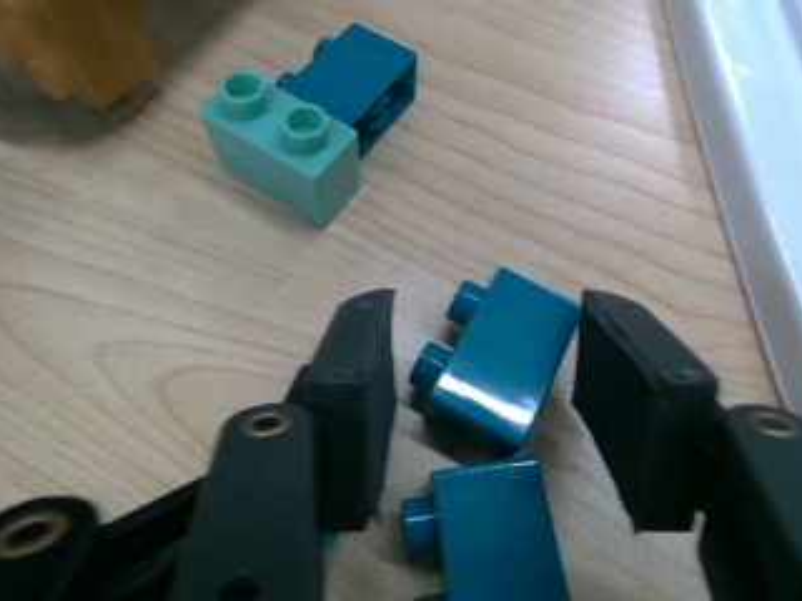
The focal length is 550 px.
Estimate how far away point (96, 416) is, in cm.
10.6
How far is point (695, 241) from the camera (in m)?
0.14
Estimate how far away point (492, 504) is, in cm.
9.0
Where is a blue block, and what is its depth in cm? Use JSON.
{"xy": [359, 73], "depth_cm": 12.8}
